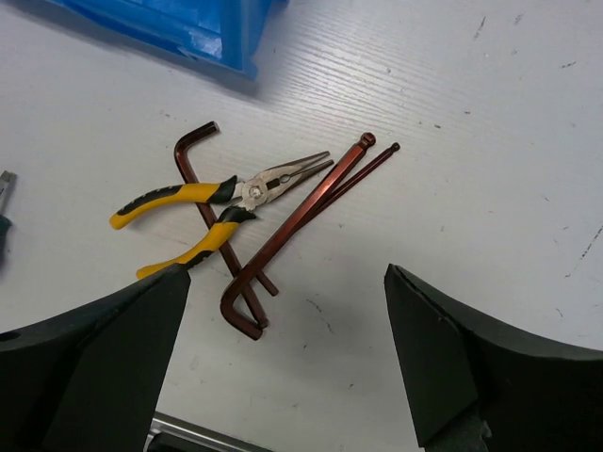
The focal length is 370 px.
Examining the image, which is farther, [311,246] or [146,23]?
[311,246]

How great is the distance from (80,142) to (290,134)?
162 mm

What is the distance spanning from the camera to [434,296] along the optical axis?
110 mm

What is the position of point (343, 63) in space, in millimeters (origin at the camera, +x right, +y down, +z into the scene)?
(29, -117, 256)

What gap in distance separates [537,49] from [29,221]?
0.40m

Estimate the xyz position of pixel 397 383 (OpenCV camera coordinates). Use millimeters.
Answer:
(78, 124, 300)

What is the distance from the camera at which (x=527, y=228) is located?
0.882 feet

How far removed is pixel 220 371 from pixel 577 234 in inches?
11.68

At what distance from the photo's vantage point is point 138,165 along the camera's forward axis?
0.28 m

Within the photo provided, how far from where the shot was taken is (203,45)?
208 mm

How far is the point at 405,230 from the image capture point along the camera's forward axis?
0.28 meters

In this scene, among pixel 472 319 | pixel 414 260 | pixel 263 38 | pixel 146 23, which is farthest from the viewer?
pixel 414 260

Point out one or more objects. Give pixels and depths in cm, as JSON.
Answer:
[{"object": "pliers", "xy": [208, 245], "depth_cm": 26.5}, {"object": "hex key", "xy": [207, 213], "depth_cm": 27.7}]

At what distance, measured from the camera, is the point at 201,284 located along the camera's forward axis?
29.6cm

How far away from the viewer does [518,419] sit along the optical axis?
6.3 centimetres

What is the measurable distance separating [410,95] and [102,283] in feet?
0.92

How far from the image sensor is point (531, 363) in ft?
0.19

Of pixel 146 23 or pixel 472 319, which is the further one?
pixel 146 23
